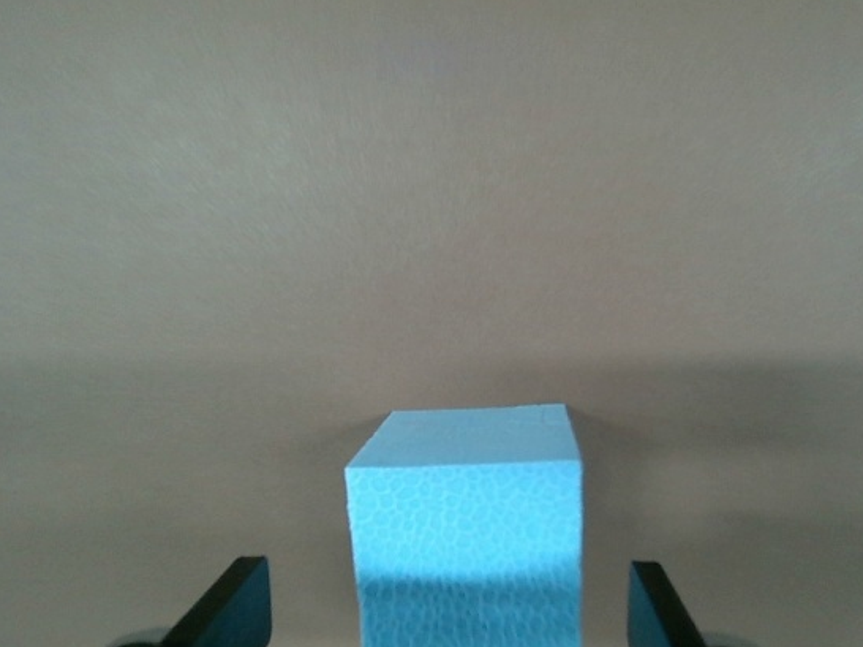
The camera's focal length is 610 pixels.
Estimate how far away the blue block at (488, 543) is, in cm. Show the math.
Physical size ~ 5.5 cm
Edges: (353, 545), (581, 543)
Size in pixels = sqrt((581 - 353)**2 + (545 - 543)**2) = 228 px
Distance = focal length * physical size / size in pixels = 610 * 5.5 / 228 = 14.7 cm
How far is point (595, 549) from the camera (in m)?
0.215
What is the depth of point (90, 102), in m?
0.200
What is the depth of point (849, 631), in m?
0.216
